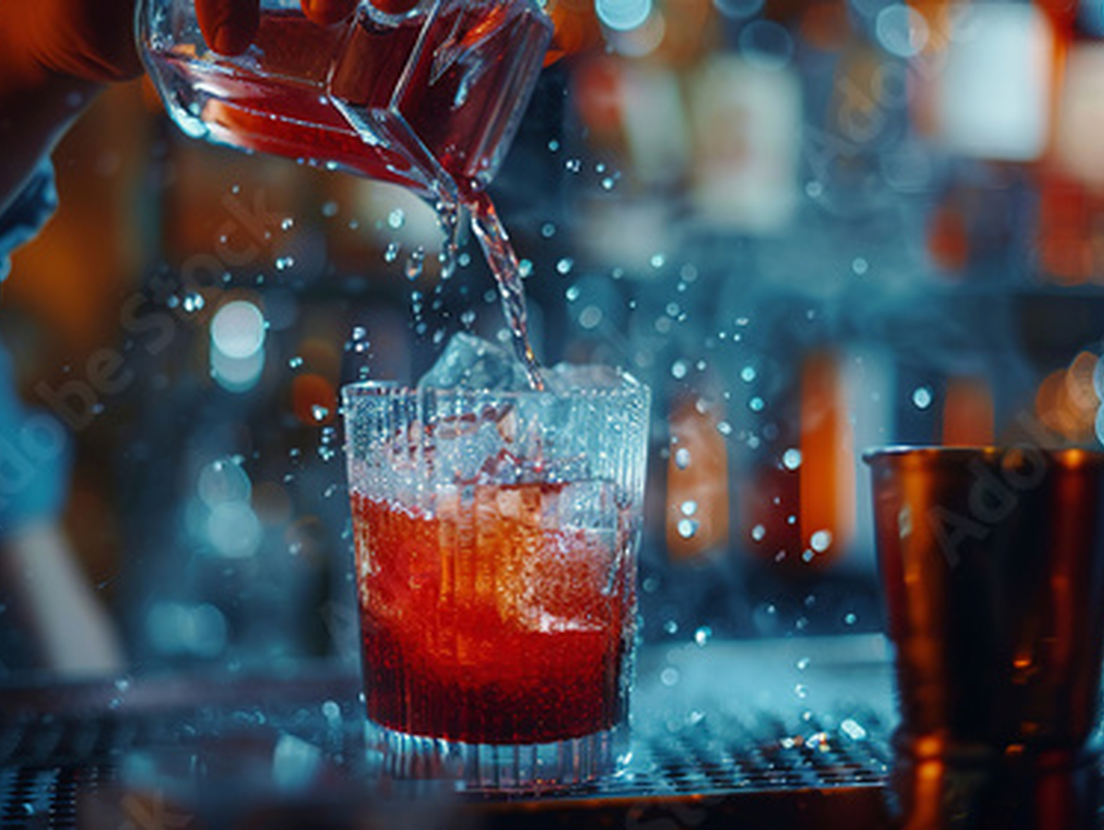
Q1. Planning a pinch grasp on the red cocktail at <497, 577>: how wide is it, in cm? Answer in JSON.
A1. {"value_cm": 7.3}

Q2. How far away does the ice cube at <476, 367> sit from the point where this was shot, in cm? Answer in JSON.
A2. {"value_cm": 64.5}

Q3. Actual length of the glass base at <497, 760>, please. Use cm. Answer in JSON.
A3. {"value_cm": 6.6}

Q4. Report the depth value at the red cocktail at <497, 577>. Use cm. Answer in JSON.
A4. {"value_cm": 52.3}

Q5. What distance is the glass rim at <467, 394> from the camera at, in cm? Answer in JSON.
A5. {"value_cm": 52.0}

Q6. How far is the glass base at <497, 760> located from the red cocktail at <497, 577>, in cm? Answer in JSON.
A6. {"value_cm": 4.8}

